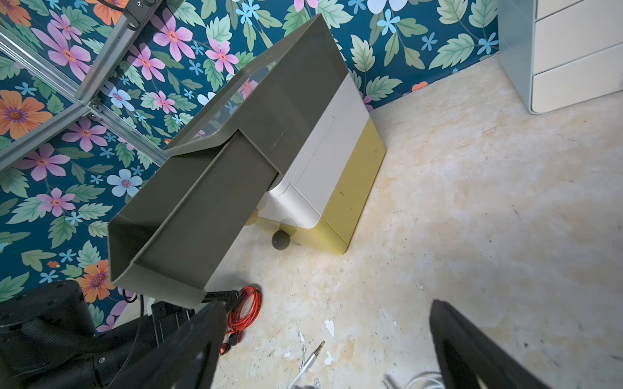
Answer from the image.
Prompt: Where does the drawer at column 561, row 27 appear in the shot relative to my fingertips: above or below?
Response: The drawer at column 561, row 27 appears above the fingertips in the shot.

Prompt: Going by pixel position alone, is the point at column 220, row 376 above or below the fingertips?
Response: The point at column 220, row 376 appears below the fingertips in the shot.

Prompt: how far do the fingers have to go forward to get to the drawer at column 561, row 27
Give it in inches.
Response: 7.6 in forward.

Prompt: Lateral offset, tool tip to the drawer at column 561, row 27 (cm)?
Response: That's 23.0 cm right.

